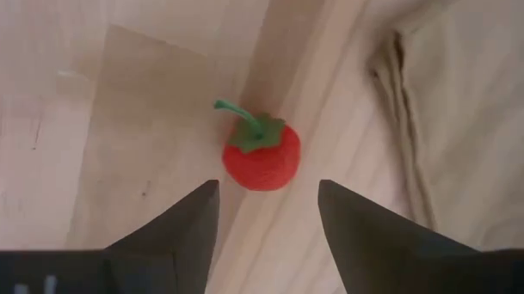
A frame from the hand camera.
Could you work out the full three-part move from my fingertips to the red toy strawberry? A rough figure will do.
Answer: left: 0.00 meters, then up: 0.00 meters, then forward: 0.02 meters
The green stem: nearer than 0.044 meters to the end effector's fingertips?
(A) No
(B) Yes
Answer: B
